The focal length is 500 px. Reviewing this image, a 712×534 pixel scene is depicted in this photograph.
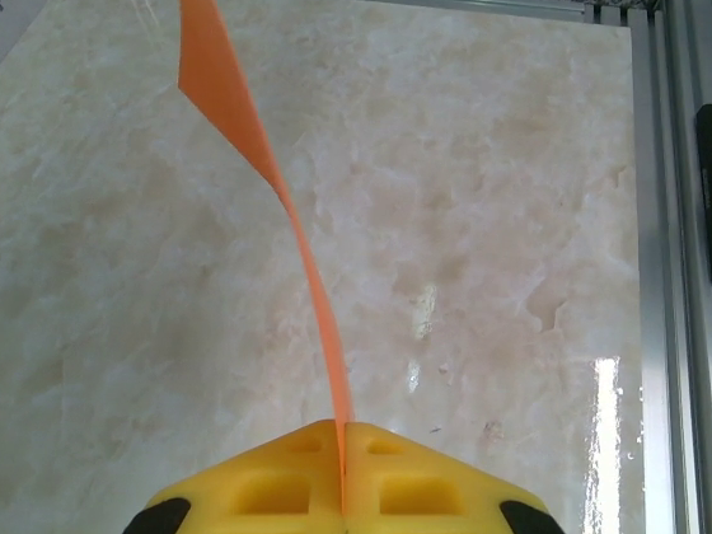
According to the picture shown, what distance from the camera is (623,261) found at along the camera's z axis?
0.425 m

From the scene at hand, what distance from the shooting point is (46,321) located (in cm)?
41.5

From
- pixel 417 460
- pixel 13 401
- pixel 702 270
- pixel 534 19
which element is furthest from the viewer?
pixel 534 19

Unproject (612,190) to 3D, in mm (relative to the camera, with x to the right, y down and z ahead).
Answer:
(232, -70, 458)

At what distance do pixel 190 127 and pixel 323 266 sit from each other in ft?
0.713

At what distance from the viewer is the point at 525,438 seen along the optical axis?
14.26 inches

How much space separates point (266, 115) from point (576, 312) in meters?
0.350

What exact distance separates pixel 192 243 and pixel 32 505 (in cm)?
23.2

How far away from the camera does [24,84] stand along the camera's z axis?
0.549 m

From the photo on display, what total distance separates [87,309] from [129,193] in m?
0.121

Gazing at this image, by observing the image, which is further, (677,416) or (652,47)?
(652,47)

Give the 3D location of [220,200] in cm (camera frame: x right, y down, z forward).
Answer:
(-12.8, -6.3, 46.7)

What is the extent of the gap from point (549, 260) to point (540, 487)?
181 millimetres

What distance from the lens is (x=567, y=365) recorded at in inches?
15.18

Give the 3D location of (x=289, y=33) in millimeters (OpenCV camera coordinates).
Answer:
(-77, -269, 571)

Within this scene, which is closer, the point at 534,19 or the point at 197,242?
the point at 197,242

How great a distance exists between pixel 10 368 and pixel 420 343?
1.093 ft

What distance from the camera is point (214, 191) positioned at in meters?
0.472

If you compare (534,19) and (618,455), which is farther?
(534,19)

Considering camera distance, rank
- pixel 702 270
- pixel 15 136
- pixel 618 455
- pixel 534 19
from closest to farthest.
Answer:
1. pixel 618 455
2. pixel 702 270
3. pixel 15 136
4. pixel 534 19

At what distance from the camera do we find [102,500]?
0.350m

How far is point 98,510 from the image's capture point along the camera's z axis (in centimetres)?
34.7

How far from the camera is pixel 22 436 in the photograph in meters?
0.372
